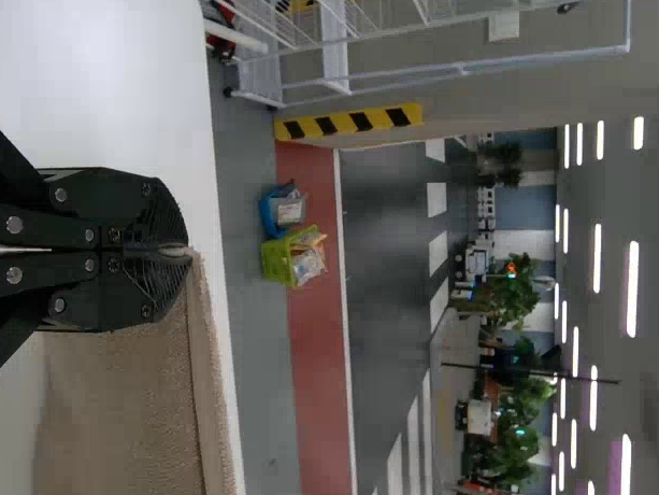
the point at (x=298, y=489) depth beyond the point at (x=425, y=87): 0.59 m
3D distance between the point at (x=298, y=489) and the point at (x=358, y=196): 2.21 m
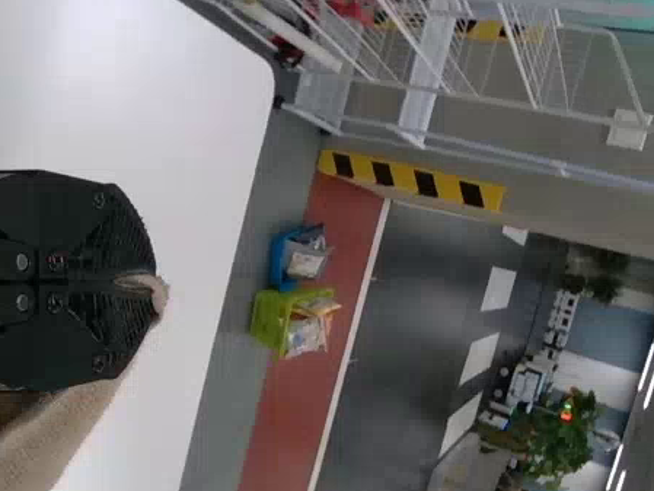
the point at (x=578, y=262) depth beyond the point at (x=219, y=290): 13.30 m
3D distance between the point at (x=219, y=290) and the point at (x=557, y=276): 13.50 m
